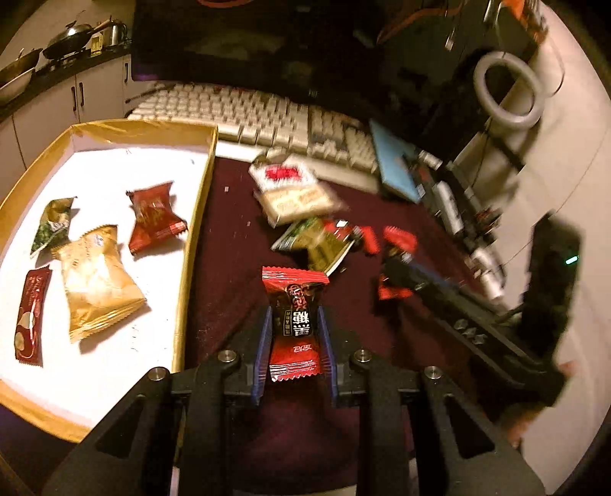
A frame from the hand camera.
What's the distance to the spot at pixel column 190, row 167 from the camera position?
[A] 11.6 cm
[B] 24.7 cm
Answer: B
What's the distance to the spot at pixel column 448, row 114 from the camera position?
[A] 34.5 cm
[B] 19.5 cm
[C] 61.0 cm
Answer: A
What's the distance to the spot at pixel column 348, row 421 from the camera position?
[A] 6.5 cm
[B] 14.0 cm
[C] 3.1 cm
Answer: B
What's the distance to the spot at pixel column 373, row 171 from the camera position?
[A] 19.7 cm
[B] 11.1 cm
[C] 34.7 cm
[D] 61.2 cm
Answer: C
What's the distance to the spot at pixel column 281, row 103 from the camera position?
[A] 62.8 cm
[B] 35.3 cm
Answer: B
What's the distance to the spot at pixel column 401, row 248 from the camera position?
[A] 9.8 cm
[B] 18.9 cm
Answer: B
